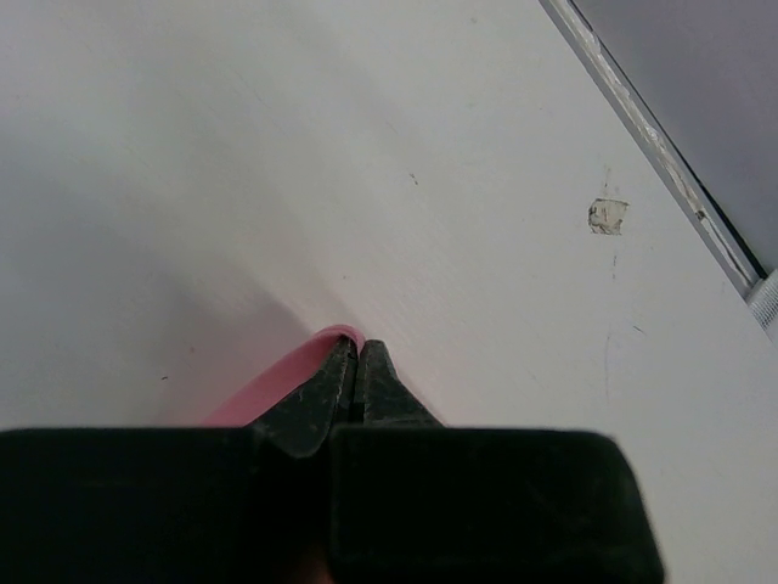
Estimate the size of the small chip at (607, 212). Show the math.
Actual size ≈ 2.1 cm
Endpoints: (604, 234), (610, 198)
Apparent size = sqrt((610 - 604)^2 + (234 - 198)^2) = 36 px
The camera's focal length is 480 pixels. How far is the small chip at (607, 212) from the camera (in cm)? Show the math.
Distance = focal length * actual size / apparent size = 480 * 2.1 / 36 = 28.0 cm
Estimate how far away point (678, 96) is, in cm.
30.1
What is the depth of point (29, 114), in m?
0.166
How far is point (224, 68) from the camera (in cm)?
19.2
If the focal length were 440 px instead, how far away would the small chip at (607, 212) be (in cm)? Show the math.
Distance = focal length * actual size / apparent size = 440 * 2.1 / 36 = 25.7 cm
